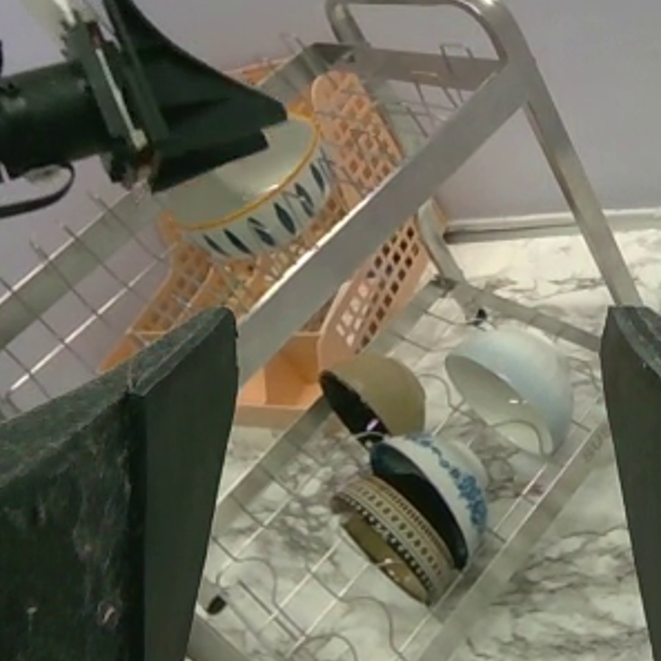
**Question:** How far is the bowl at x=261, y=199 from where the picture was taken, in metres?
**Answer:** 0.520 metres

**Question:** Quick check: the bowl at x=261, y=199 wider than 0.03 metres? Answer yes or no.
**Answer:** yes

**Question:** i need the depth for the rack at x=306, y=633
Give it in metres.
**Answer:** 0.752 metres

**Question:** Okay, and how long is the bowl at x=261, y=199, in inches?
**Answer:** 3.9 inches

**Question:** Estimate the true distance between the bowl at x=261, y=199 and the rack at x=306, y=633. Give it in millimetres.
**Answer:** 438 millimetres

